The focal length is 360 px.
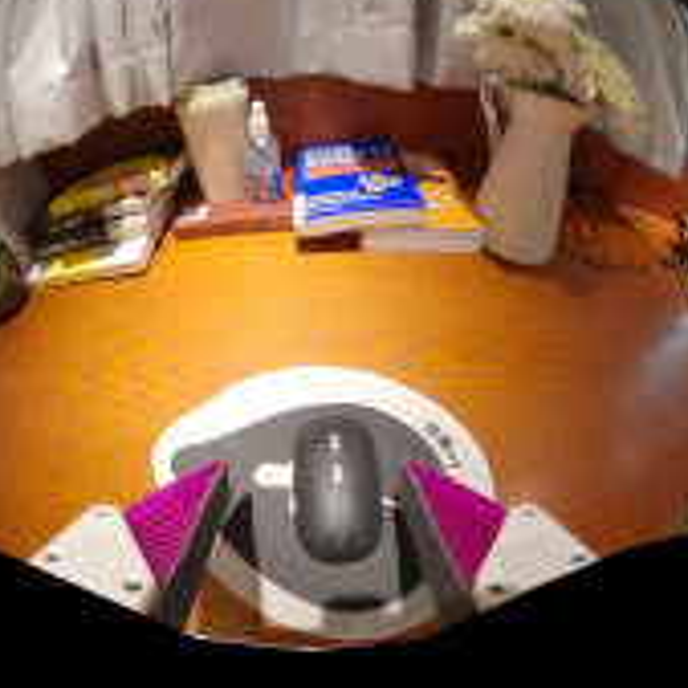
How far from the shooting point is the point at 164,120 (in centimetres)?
41.3

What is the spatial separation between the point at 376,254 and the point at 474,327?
0.142 m

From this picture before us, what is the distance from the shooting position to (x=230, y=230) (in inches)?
16.30

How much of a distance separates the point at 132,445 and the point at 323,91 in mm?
502

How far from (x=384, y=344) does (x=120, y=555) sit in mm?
281

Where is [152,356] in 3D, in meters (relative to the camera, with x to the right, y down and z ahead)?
(-0.183, 0.013, 0.309)

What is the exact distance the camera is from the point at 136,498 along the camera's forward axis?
0.743ft

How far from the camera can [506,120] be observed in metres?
0.412

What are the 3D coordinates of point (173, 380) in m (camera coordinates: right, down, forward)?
(-0.153, 0.034, 0.294)

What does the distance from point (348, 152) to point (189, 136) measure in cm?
22.5

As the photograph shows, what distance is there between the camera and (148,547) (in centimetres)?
8.2

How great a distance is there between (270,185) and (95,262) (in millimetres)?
242

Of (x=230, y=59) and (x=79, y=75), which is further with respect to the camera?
(x=230, y=59)

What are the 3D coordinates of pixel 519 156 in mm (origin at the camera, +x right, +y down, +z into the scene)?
(205, -207, 327)

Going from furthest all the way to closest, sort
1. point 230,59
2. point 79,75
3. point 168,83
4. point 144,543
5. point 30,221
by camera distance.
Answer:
point 30,221
point 230,59
point 168,83
point 79,75
point 144,543

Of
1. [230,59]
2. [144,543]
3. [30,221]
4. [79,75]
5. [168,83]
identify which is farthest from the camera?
[30,221]

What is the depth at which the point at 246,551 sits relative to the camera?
211mm

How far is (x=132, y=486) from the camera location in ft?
0.761

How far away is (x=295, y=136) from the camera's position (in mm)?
469

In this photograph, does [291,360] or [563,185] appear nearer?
[291,360]

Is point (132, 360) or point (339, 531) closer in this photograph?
point (339, 531)

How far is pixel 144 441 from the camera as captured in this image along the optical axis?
0.257 m

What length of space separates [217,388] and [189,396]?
0.027m
